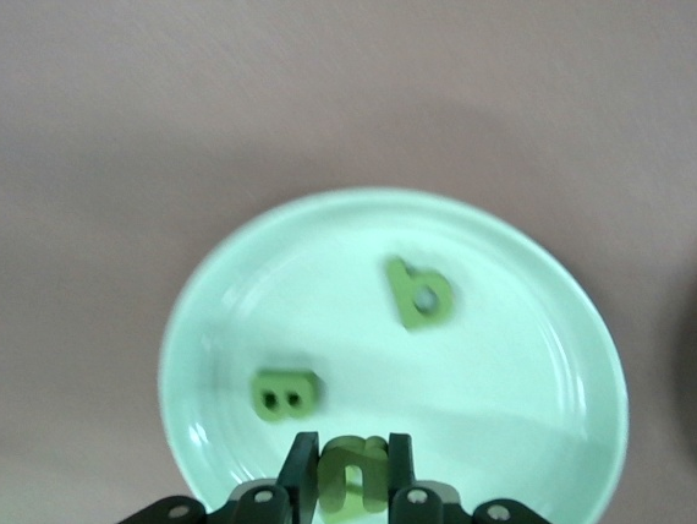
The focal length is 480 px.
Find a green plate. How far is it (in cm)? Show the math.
Pixel: (506, 391)
Edge pixels: (165, 337), (622, 374)
Size in pixels = sqrt((622 - 165)^2 + (374 - 337)^2) = 458 px
Real size ≈ 18.5 cm
Distance = focal length * real size / size in pixels = 480 * 18.5 / 458 = 19.4 cm
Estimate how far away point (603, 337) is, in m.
0.176
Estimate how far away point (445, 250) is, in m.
0.195
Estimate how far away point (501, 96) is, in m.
0.183
